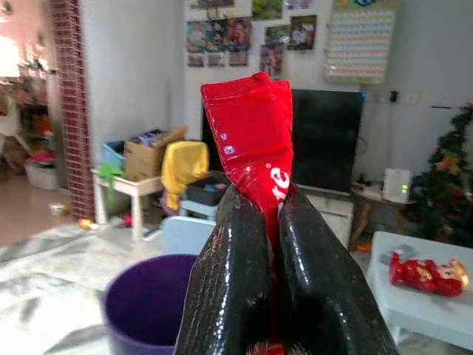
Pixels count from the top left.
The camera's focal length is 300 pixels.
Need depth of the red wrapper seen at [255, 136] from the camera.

0.094 m

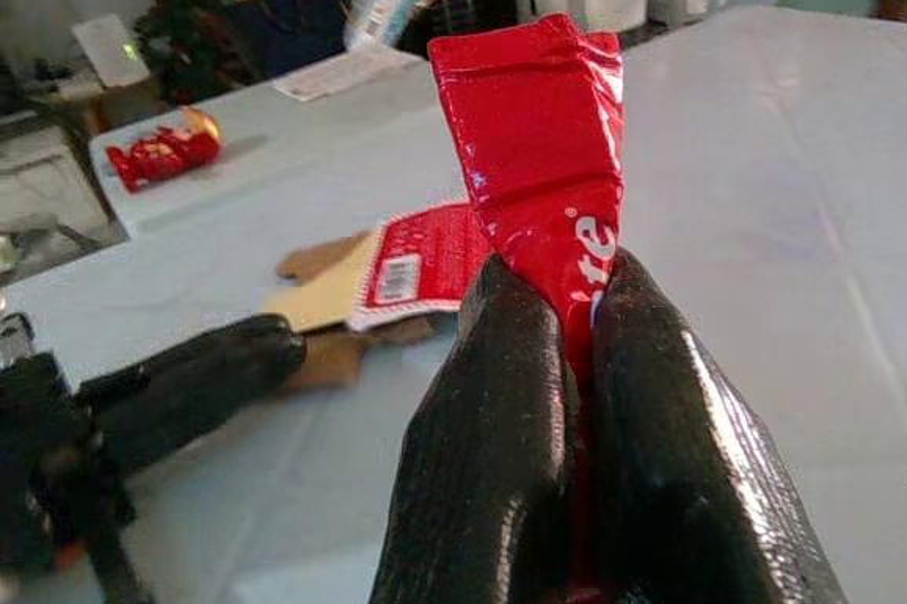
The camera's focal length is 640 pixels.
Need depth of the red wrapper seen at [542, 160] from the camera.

0.096 m

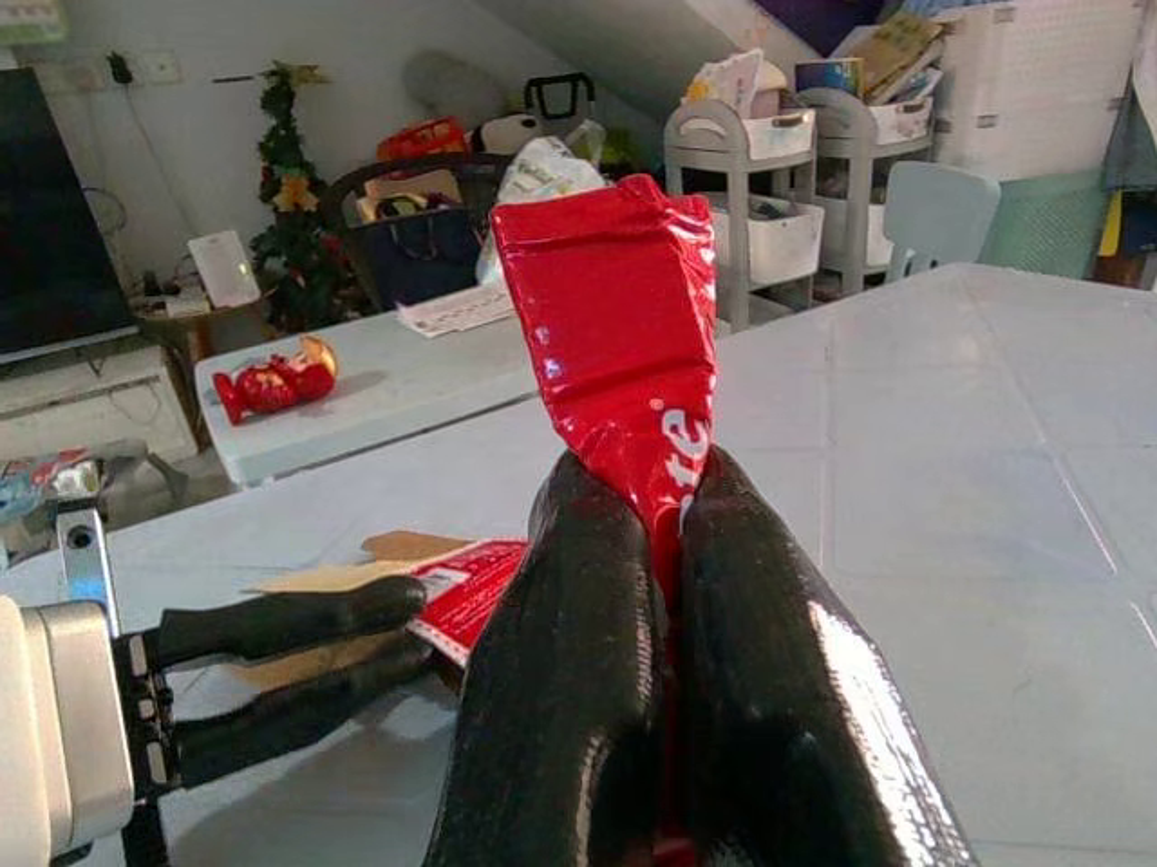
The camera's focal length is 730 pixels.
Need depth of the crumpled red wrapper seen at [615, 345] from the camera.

0.088 m

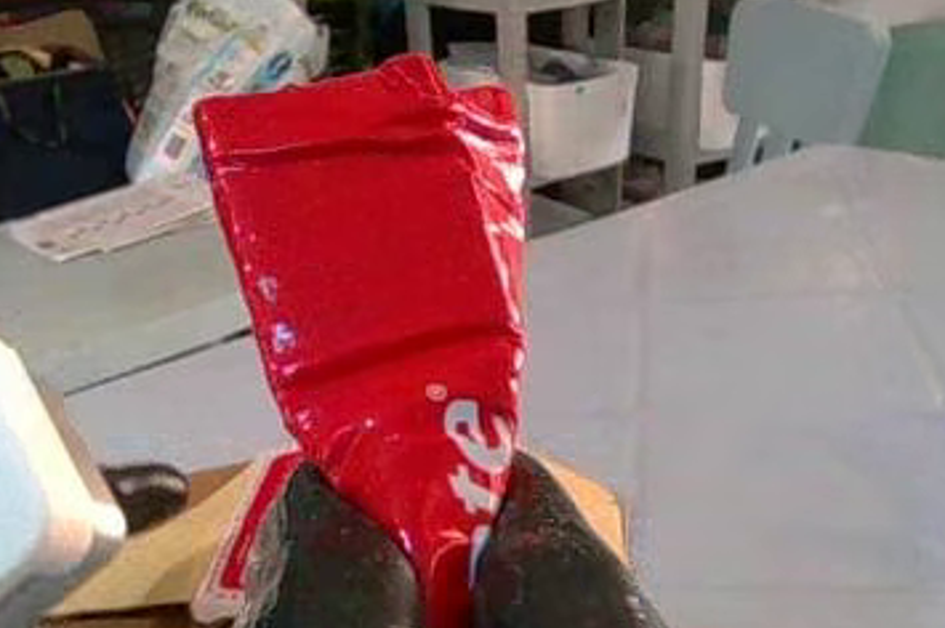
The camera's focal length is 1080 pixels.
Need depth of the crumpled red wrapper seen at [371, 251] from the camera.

0.093 m

